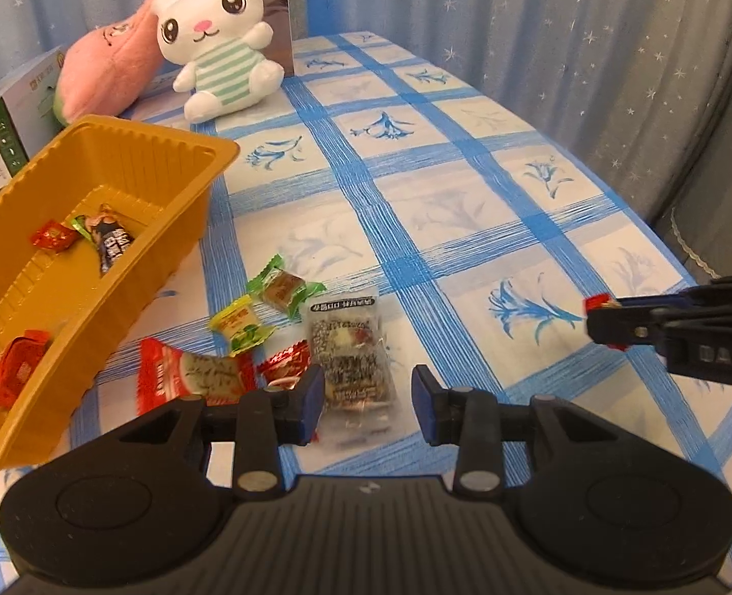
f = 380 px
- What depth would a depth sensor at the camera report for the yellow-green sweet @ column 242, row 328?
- 20.6 centimetres.
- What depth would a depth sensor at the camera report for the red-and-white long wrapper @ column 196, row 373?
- 16.7 centimetres.
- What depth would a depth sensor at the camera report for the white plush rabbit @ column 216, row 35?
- 29.7 centimetres.
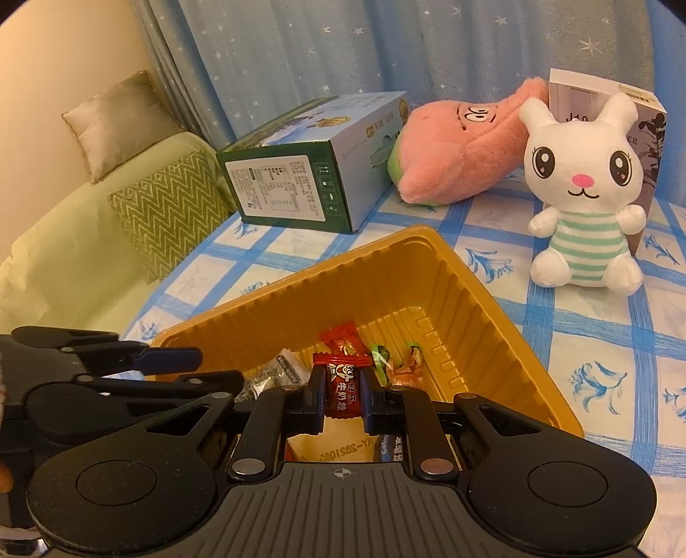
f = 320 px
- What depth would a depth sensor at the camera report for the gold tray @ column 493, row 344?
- 19.0 centimetres.
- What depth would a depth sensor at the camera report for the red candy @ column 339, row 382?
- 13.0 centimetres.
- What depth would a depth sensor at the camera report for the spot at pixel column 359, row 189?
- 38.6 centimetres.
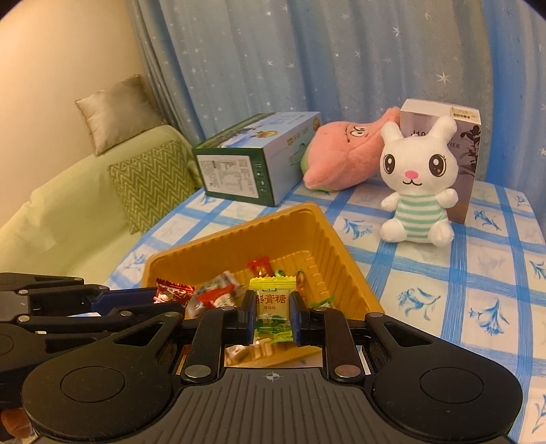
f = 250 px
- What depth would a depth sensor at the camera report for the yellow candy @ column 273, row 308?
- 13.9 centimetres.
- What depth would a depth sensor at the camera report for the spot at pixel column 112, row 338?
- 6.5 centimetres.
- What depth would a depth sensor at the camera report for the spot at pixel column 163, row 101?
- 124.6 centimetres.
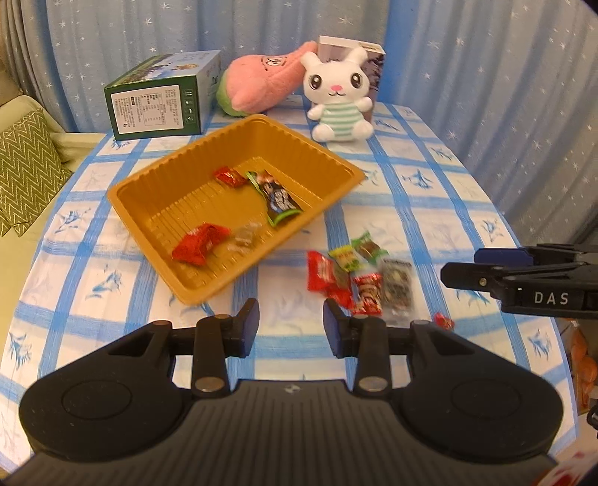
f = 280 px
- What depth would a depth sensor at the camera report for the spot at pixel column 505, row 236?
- 39.5 centimetres.
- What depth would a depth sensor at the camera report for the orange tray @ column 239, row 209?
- 38.1 centimetres.
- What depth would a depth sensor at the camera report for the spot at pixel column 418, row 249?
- 36.3 centimetres.
